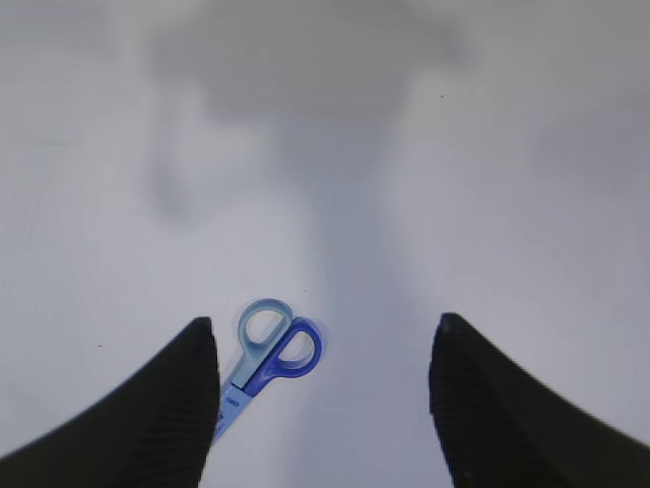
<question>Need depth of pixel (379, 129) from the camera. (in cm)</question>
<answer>It's 28.8 cm away.</answer>
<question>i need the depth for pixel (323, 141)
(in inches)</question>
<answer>Approximately 11.2 in.</answer>
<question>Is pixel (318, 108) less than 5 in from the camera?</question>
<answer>no</answer>
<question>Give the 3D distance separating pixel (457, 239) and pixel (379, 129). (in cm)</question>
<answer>They're about 8.3 cm apart.</answer>
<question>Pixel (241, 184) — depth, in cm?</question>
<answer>About 28.5 cm from the camera.</answer>
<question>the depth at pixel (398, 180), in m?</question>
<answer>0.294 m.</answer>
